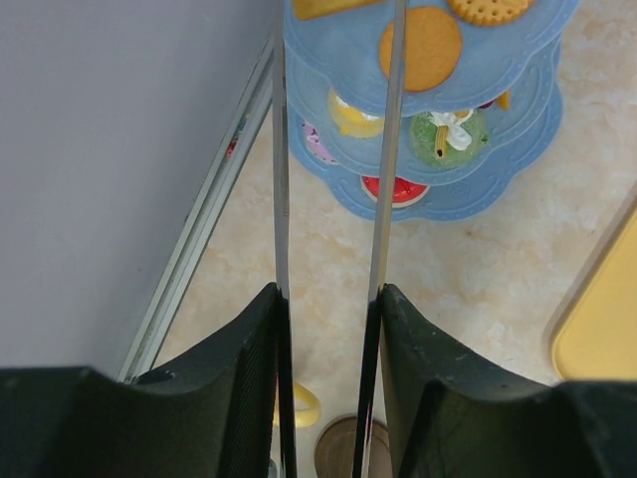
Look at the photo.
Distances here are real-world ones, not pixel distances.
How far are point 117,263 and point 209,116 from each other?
approx. 18.3 centimeters
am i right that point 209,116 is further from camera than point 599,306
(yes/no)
yes
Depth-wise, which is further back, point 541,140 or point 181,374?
point 541,140
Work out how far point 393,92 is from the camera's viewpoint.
approx. 22.5 centimeters
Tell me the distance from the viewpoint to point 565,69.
approx. 39.1 centimeters
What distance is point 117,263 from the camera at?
approx. 44.7 centimeters
